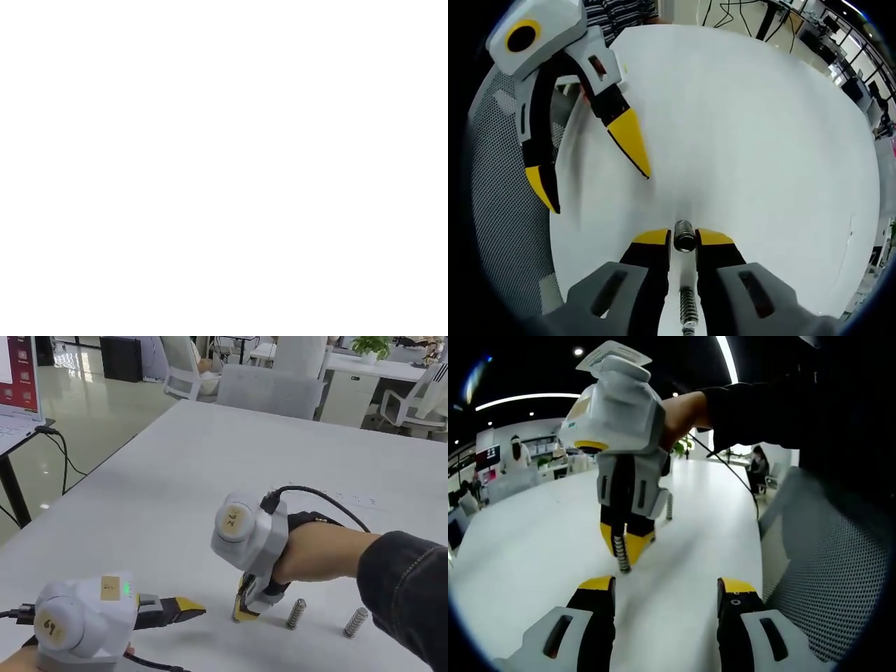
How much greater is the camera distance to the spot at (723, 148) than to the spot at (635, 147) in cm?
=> Approx. 6.7 cm
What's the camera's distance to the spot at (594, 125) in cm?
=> Approx. 17.0 cm
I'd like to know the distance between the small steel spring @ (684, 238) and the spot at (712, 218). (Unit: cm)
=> Approx. 5.6 cm
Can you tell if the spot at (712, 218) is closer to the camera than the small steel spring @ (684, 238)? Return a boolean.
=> False
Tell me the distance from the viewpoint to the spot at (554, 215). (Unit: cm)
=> Approx. 14.0 cm
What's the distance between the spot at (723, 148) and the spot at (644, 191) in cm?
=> Approx. 10.0 cm
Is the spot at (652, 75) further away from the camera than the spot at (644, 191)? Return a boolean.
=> True
